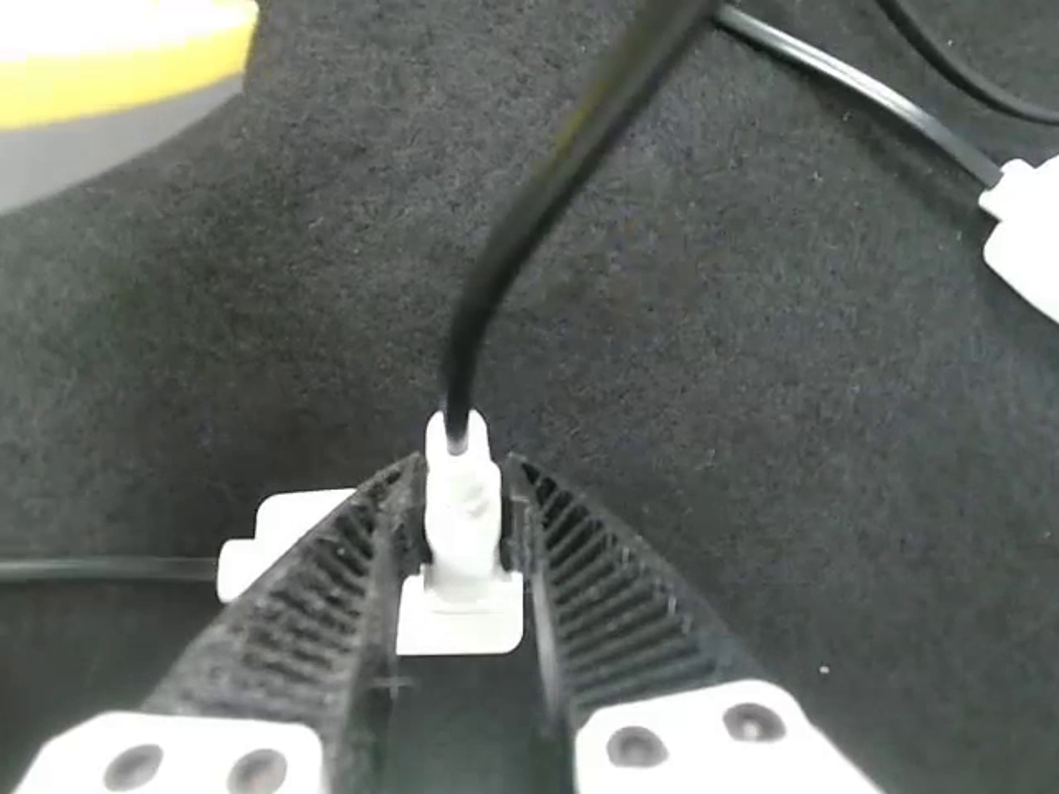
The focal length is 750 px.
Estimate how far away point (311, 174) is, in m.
0.163
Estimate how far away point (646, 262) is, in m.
0.163
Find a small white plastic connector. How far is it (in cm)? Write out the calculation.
Position in the image: (1023, 202)
Edges: (1019, 161), (1019, 293)
Size in pixels = 293 - 161 = 132 px
Actual size: about 2.8 cm
Depth = focal length * actual size / size in pixels = 750 * 2.8 / 132 = 15.9 cm
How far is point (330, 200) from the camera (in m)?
0.162
